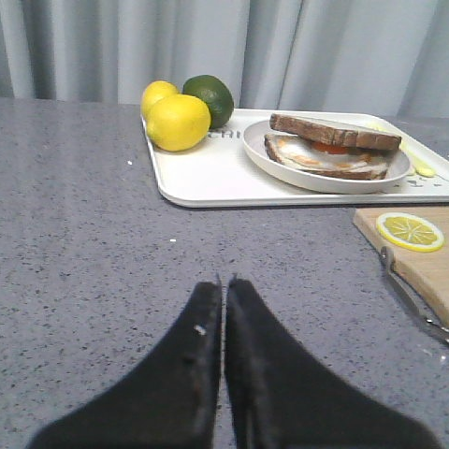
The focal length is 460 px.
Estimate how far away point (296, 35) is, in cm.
69.5
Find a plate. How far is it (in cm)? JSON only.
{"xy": [316, 182], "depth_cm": 46.5}
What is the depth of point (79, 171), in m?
0.479
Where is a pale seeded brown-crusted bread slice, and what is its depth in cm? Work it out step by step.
Location: (326, 131)
Edge pixels: (269, 121), (399, 145)
Size in pixels = √((399 - 269)² + (145 - 121)²) = 132 px
Real size ≈ 15.0 cm
Distance = focal length · real size / size in pixels = 460 · 15.0 / 132 = 52.3 cm
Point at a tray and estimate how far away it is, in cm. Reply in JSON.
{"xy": [214, 173], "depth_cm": 50.8}
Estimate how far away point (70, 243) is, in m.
0.369
